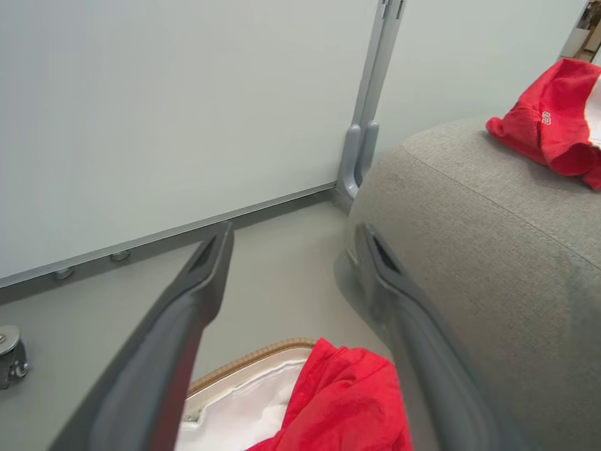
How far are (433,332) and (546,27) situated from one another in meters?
1.339

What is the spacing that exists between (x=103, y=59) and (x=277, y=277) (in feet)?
1.564

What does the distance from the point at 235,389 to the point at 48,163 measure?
40.6 cm

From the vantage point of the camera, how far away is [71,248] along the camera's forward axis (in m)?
0.506

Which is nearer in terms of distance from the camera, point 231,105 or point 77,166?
point 77,166

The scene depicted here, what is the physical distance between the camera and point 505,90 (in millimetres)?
1047

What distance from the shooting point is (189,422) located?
33.0cm

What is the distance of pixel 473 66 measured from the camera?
0.865 metres

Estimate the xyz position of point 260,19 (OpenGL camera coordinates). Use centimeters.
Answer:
(-6.2, 32.8, -46.7)

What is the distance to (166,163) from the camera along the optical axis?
20.36 inches

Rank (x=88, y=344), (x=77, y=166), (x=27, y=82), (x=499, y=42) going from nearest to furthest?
(x=27, y=82) → (x=77, y=166) → (x=88, y=344) → (x=499, y=42)

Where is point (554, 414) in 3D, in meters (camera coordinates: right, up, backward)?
(0.276, -0.206, -0.334)

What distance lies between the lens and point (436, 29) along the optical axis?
695 millimetres

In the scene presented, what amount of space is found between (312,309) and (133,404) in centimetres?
56.3

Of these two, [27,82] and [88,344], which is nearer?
[27,82]

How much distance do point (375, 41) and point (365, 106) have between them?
5.48 inches

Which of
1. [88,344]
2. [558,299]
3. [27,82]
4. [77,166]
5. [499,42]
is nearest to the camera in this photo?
[558,299]

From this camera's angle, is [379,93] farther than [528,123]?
Yes

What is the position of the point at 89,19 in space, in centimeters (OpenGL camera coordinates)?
(-26.1, 25.6, -34.5)

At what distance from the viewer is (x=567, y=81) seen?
398 millimetres

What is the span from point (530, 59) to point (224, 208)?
44.87 inches

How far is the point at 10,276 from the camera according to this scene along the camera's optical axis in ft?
1.545

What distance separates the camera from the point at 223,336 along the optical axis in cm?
53.2
